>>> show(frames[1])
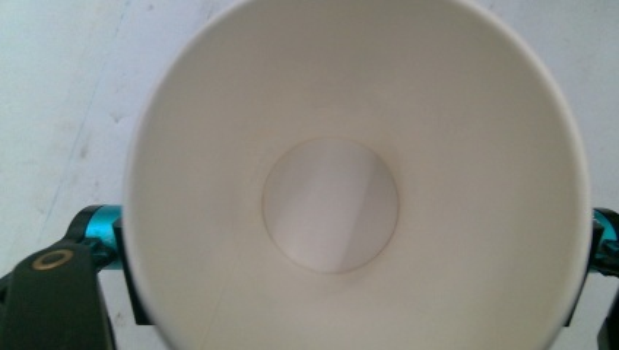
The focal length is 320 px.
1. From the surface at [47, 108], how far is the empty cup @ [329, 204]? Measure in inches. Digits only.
5.1
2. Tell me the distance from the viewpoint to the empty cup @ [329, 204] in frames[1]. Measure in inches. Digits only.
5.1
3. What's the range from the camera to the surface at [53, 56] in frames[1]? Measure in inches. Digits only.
5.5
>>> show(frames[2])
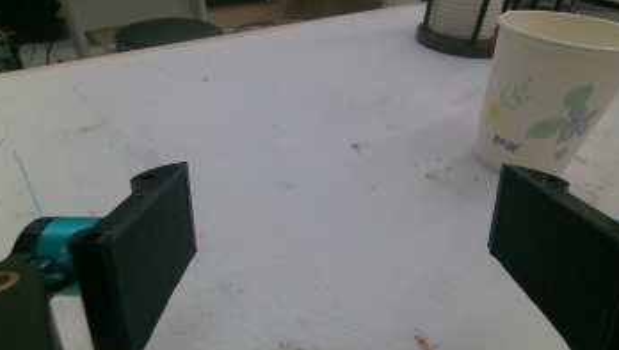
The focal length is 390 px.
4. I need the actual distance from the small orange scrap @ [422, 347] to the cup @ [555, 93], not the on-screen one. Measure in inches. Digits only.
5.4
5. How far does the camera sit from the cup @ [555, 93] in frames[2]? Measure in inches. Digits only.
7.4
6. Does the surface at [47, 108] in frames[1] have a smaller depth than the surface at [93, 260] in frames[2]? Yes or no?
No.
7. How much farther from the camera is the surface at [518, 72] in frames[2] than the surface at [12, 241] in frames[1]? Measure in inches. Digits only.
2.6
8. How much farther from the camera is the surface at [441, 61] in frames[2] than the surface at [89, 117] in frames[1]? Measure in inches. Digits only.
10.2
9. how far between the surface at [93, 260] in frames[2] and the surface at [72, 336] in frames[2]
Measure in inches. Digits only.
3.3
